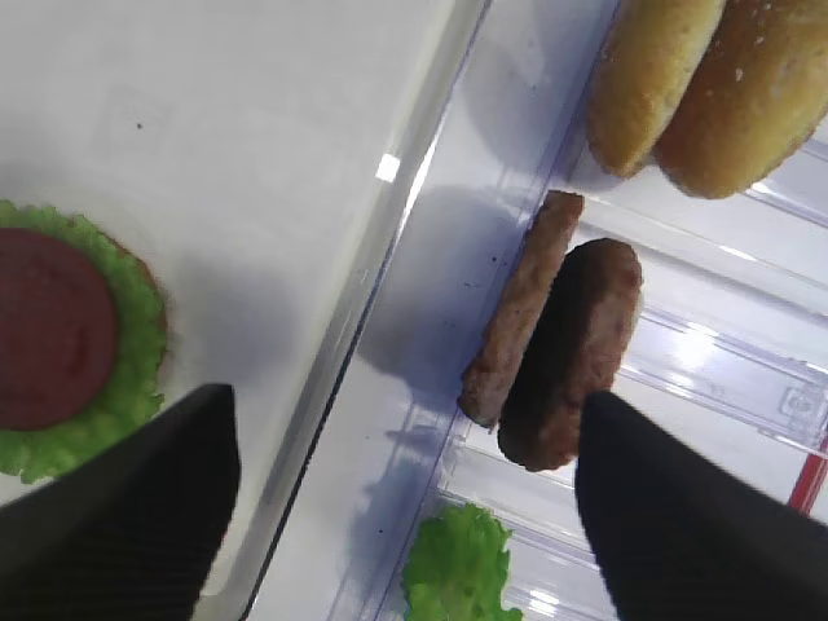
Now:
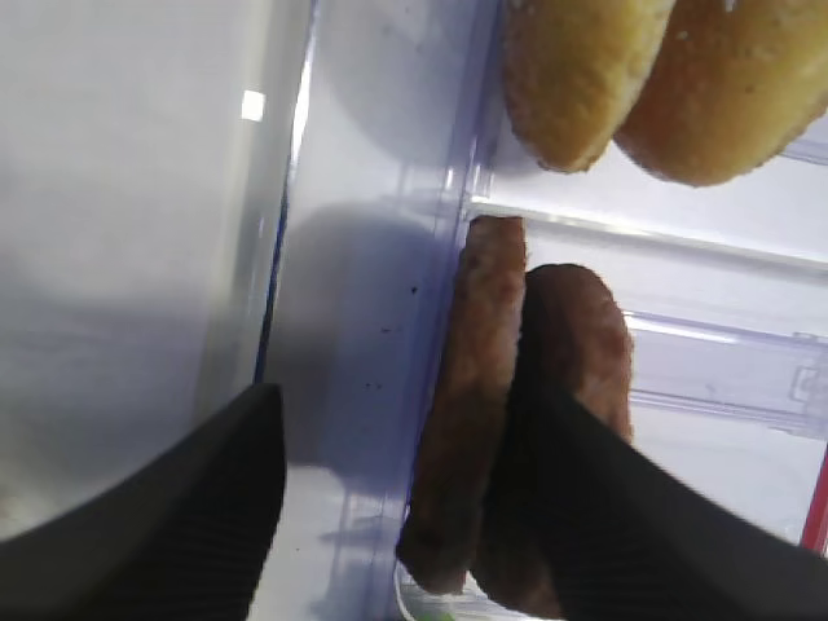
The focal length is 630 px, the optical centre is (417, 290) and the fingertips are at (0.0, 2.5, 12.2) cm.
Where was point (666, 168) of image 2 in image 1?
[688, 181]
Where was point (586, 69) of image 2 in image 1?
[639, 97]
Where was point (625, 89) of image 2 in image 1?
[662, 113]
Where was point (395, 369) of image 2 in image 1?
[467, 316]
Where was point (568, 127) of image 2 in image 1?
[624, 136]
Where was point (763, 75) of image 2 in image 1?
[755, 122]
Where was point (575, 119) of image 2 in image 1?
[628, 131]
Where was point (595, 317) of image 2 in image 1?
[624, 259]
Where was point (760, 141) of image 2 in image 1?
[750, 167]
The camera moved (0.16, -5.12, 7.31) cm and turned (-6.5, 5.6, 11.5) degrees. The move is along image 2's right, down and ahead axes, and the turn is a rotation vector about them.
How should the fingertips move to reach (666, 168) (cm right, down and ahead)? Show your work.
Same point in image 1: (688, 181)
Lens distortion: small
With the camera's turn undone = (688, 181) rotated by (6.5, -5.6, -11.5) degrees = (591, 65)
Disparity in y = 65 - 168 = -103 px
Pixels from centre = 65 - 290 = -225 px
Depth = (focal length * move down - pixels from centre * move ahead) / disparity = (630 * (-5.12) - (-225) * 7.31) / (-103) = (-3225.6 - (-1644.75)) / (-103) = -1580.85 / (-103) = 15.3 cm
Right of the camera = (x - centre x) * depth / focal length = (666 - 417) * 15.3 / 630 = 6.0 cm
Down from the camera = (y - centre y) * depth / focal length = (168 - 290) * 15.3 / 630 = -3.0 cm
Offset = (right, down, depth) - fingertips = (6.0, -3.0, 15.3) - (0.0, 2.5, 12.2) = (6.0, -5.5, 3.1) cm
If I closed now, would that point be between the fingertips? no
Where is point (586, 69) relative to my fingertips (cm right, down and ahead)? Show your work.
Same point in image 1: (639, 97)
Lens distortion: small
With the camera's turn undone = (639, 97) rotated by (6.5, -5.6, -11.5) degrees = (530, -13)
Disparity in y = -13 - 69 = -82 px
Pixels from centre = -13 - 290 = -303 px
Depth = (focal length * move down - pixels from centre * move ahead) / disparity = (630 * (-5.12) - (-303) * 7.31) / (-82) = (-3225.6 - (-2214.93)) / (-82) = -1010.67 / (-82) = 12.3 cm
Right of the camera = (x - centre x) * depth / focal length = (586 - 417) * 12.3 / 630 = 3.3 cm
Down from the camera = (y - centre y) * depth / focal length = (69 - 290) * 12.3 / 630 = -4.3 cm
Offset = (right, down, depth) - fingertips = (3.3, -4.3, 12.3) - (0.0, 2.5, 12.2) = (3.3, -6.8, 0.1) cm
If I closed now, would that point be between the fingertips? no
